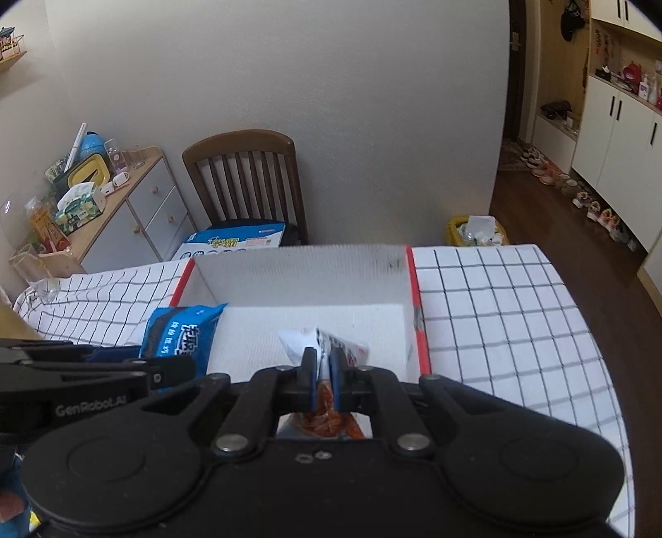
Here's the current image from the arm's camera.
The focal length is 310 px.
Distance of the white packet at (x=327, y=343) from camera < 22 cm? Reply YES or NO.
YES
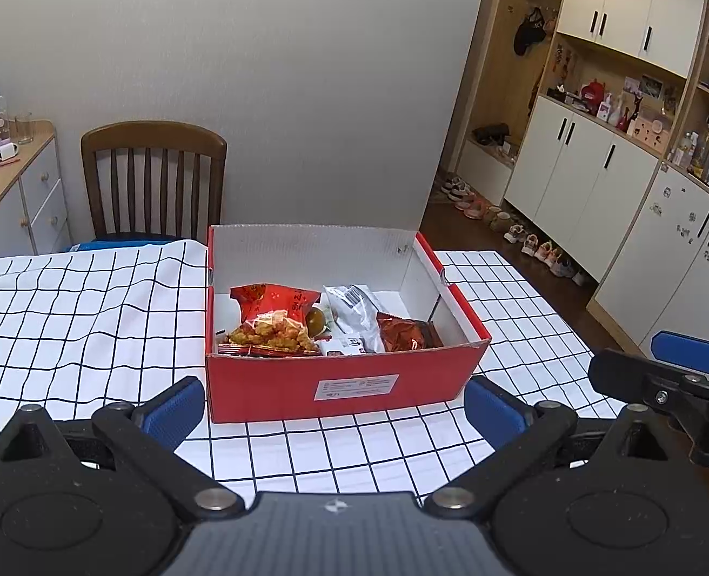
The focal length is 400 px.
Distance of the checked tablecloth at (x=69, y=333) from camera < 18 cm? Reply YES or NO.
NO
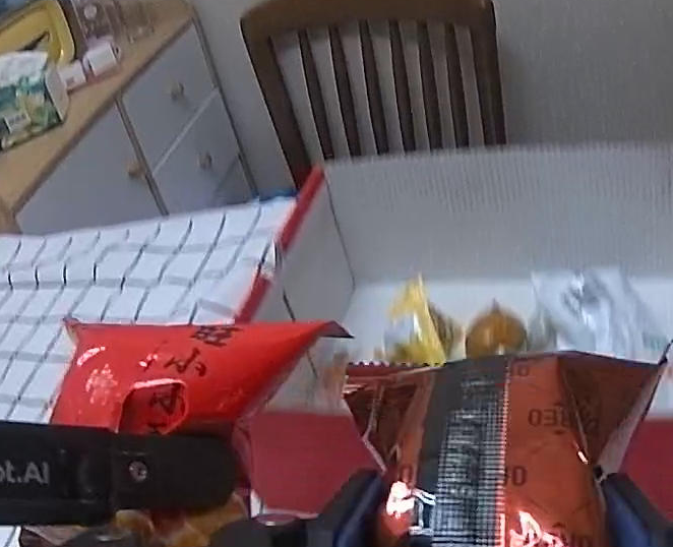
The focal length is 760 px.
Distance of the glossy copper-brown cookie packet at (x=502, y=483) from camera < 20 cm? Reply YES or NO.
YES
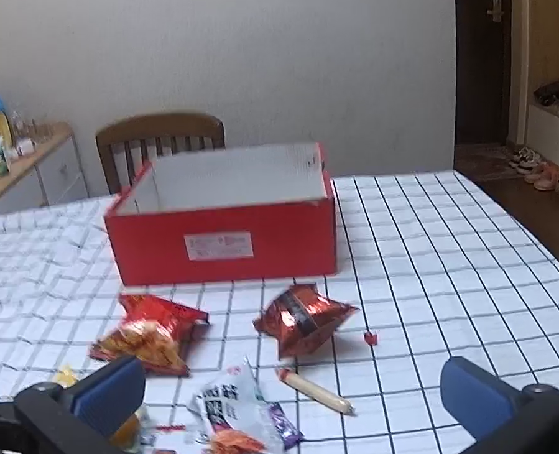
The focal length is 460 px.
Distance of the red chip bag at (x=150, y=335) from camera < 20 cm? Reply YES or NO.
NO
